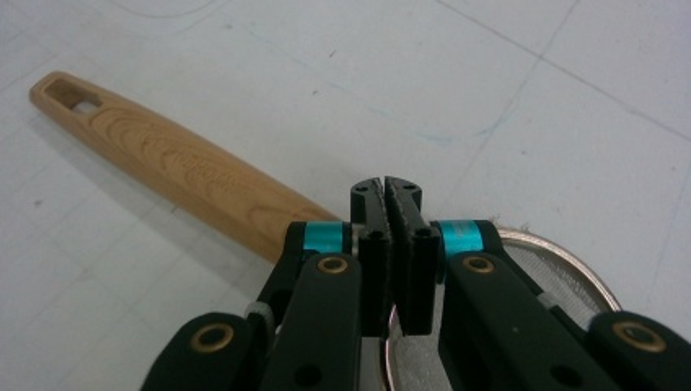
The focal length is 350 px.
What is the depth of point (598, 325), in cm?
5.5
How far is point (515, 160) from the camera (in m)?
0.140
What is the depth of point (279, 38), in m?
0.155
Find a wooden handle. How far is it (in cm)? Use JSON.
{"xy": [194, 175], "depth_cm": 11.6}
